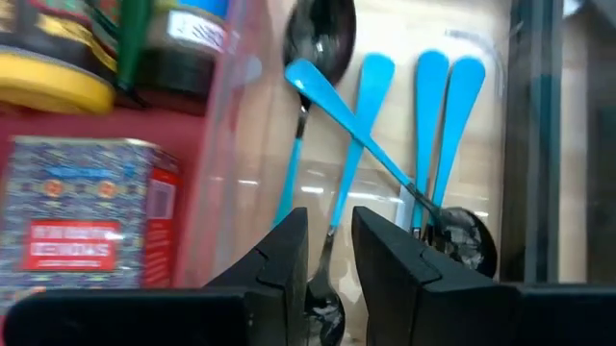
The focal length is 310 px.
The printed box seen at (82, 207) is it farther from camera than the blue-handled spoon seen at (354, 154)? Nope.
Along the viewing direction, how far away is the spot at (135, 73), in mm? 154 mm.
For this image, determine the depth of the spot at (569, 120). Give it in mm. 203 mm.
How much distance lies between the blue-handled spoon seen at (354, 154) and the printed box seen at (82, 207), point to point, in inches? 5.5 in.
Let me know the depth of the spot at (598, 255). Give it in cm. 18.8 cm.
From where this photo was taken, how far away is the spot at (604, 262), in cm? 18.5 cm.
